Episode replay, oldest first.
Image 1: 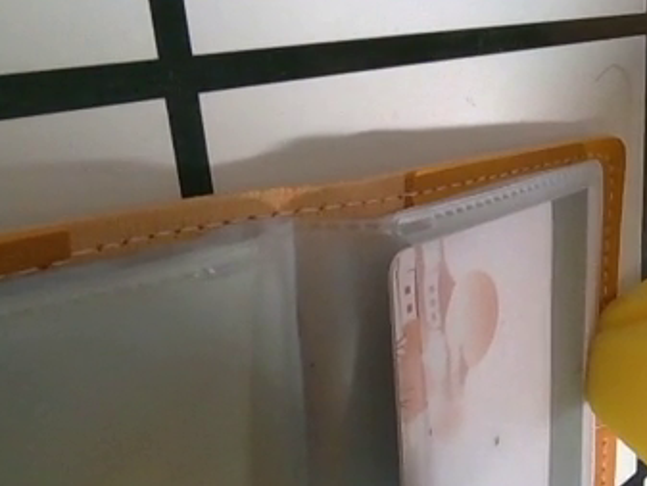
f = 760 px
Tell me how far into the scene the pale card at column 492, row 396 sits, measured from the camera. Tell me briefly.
I'd estimate 10.7 cm.
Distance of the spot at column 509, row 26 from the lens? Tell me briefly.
I'd say 11.5 cm.
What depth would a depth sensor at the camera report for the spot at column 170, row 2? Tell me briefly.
It's roughly 8.1 cm from the lens.
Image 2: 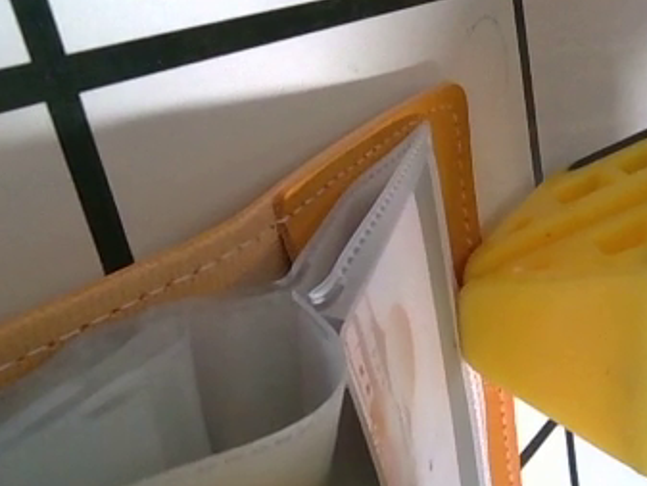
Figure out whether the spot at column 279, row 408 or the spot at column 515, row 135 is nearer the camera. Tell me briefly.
The spot at column 279, row 408 is nearer.
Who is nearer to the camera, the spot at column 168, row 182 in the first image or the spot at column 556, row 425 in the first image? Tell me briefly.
That's the spot at column 168, row 182 in the first image.
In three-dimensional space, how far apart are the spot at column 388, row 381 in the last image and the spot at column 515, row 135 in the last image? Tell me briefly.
It comes to 8.0 cm.
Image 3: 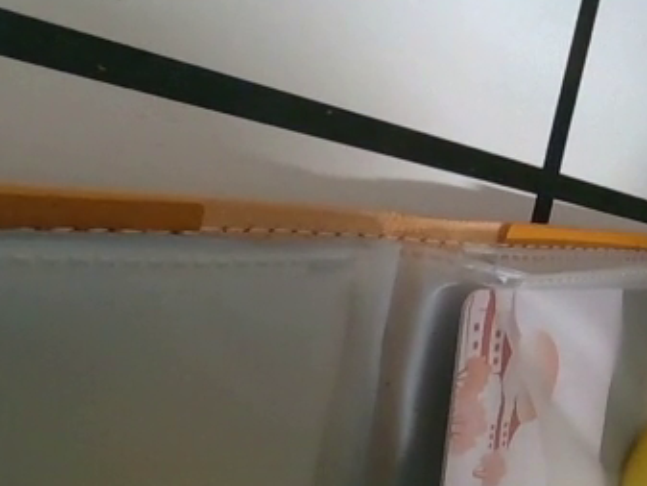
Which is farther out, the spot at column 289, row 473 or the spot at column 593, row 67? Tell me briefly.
The spot at column 593, row 67 is further away.
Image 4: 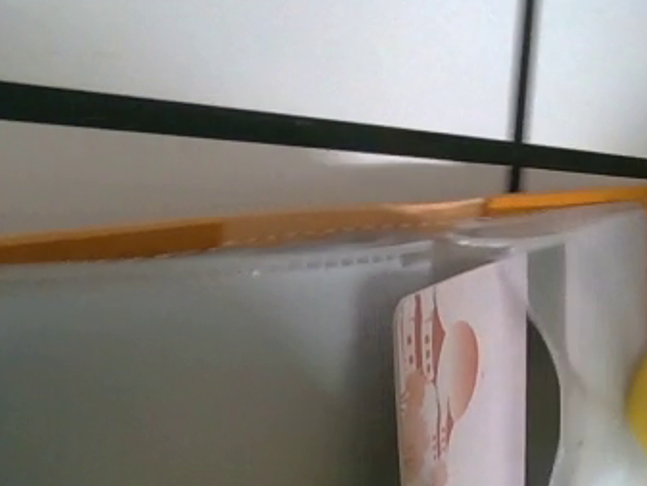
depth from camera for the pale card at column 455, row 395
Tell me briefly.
Approximately 9.8 cm.
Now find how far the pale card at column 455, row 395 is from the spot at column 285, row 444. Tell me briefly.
Around 2.5 cm, point to point.
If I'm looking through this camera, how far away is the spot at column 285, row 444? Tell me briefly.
Roughly 8.6 cm.
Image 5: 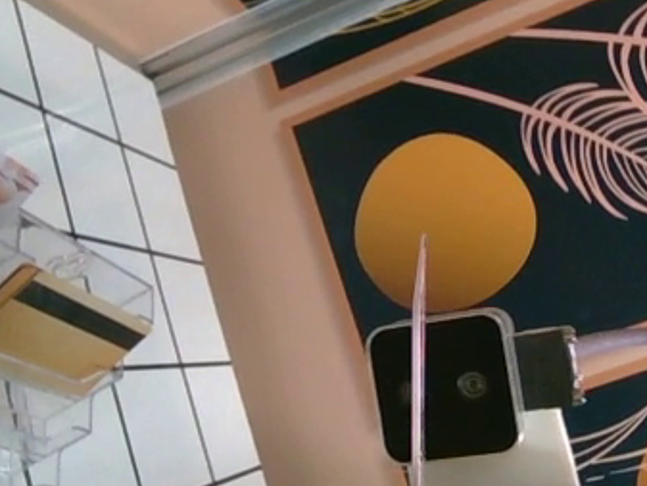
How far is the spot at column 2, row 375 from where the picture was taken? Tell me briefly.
Close to 37.8 cm.
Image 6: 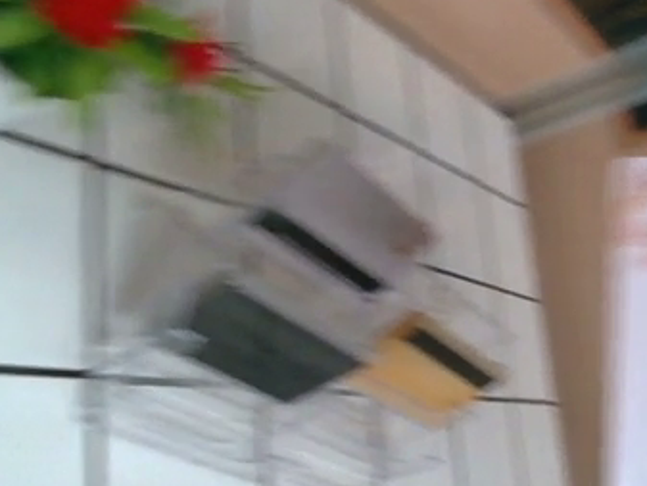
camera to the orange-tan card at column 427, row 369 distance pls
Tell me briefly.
The orange-tan card at column 427, row 369 sits about 39.8 cm away.
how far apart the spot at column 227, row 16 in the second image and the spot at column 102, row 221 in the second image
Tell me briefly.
About 3.1 cm.
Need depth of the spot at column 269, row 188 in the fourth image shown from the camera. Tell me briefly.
About 10.0 cm from the camera.
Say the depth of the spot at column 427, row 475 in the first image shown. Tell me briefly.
Estimated at 9.6 cm.
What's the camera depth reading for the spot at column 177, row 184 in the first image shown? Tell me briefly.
About 8.5 cm from the camera.
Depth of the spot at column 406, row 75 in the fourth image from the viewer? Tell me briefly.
It's roughly 11.0 cm from the lens.
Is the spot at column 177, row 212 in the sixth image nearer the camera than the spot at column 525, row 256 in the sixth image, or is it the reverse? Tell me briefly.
the spot at column 177, row 212 in the sixth image
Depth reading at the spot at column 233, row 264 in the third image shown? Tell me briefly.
Depth: 8.1 cm.
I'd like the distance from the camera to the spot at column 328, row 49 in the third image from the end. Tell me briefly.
About 10.3 cm.
